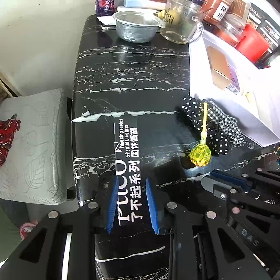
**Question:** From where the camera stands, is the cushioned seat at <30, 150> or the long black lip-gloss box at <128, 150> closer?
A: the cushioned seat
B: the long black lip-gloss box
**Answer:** B

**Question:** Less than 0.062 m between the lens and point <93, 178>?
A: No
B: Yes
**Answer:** A

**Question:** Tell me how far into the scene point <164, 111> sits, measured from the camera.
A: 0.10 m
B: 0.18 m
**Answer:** B

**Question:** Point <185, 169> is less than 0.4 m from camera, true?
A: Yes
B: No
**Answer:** A

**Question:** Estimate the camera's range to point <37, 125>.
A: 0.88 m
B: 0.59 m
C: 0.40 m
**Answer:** C

